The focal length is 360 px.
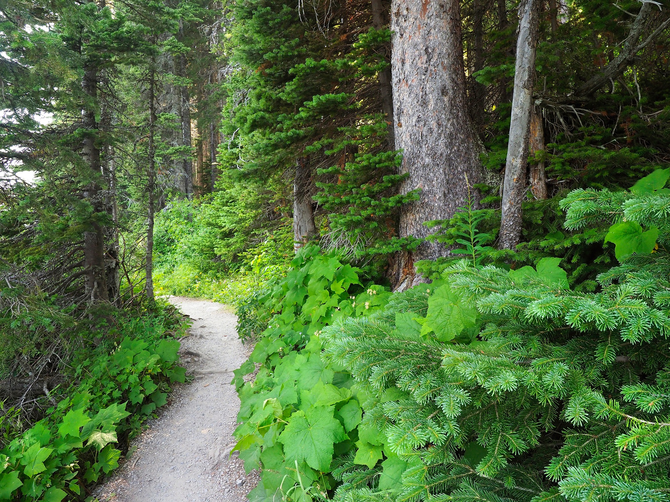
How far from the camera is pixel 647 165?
9.98ft

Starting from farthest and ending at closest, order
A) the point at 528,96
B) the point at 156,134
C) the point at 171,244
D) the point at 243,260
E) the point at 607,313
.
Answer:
the point at 171,244, the point at 243,260, the point at 156,134, the point at 528,96, the point at 607,313

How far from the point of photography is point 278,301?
19.8ft

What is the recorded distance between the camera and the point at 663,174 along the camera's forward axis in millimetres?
2123

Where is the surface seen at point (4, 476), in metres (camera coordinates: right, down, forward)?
(-2.87, 1.96, 3.12)

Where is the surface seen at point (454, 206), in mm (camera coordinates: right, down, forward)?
(1364, -507, 4094)

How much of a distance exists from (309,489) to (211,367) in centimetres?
440

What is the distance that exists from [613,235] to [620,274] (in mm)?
262

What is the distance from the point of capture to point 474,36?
5.39m

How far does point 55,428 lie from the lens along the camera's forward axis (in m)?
3.96

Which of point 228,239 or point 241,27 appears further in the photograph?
point 228,239

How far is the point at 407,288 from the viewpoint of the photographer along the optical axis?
395 cm

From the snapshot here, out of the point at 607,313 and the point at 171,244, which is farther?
the point at 171,244

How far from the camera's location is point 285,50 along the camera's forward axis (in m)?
5.09

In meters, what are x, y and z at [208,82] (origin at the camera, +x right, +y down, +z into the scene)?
(-6.27, -8.32, 17.72)

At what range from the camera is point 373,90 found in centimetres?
565

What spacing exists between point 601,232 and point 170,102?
61.9ft

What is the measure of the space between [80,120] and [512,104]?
636 cm

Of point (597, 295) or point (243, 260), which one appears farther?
point (243, 260)

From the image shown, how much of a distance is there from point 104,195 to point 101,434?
3867mm

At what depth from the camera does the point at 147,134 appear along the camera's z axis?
7.72 metres

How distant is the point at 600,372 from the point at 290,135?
4257 millimetres

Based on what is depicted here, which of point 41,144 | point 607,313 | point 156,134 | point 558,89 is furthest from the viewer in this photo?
point 156,134
